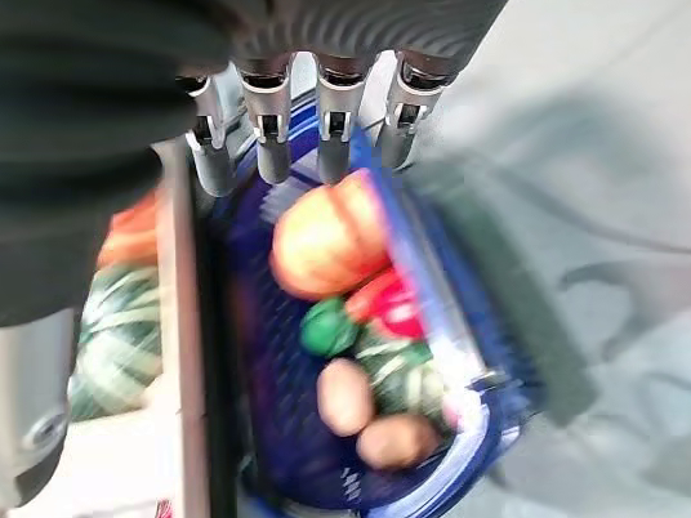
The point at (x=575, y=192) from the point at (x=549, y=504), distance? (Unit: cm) The distance is about 43.9 centimeters.
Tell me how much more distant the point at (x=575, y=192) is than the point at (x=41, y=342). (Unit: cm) Estimated 58.3 centimeters.
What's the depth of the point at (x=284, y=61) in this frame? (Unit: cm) 12.1 centimeters from the camera.
